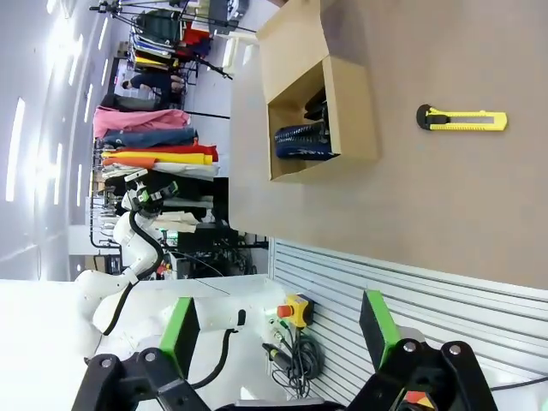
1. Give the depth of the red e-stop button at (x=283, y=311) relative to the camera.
88.7 centimetres
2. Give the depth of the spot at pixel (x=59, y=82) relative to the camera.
383.6 centimetres
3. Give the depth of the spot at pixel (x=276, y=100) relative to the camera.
66.1 centimetres
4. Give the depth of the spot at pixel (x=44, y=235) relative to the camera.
368.6 centimetres
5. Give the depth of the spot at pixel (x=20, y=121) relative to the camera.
255.0 centimetres
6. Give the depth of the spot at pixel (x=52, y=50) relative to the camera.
315.7 centimetres
